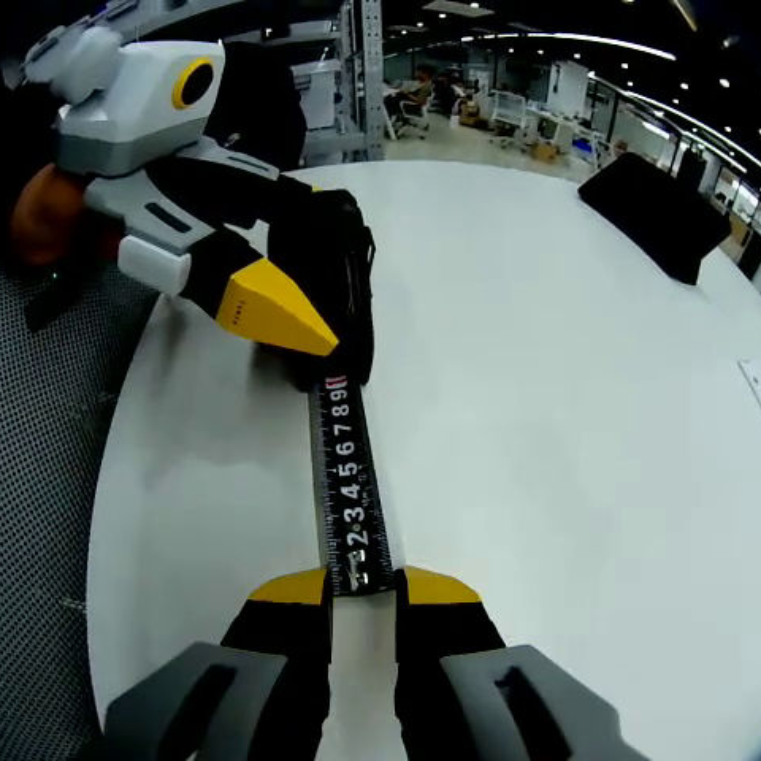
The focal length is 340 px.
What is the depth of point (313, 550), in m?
0.132
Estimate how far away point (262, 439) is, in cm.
16.3
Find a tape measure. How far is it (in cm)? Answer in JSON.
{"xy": [359, 562], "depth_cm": 10.8}
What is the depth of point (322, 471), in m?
0.142
